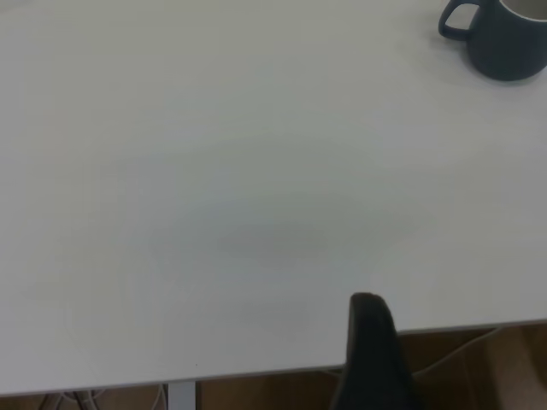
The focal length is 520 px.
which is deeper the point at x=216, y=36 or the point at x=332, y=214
The point at x=216, y=36 sits farther back.
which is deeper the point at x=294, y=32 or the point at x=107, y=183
The point at x=294, y=32 sits farther back.
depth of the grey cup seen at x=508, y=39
Around 0.518 m.
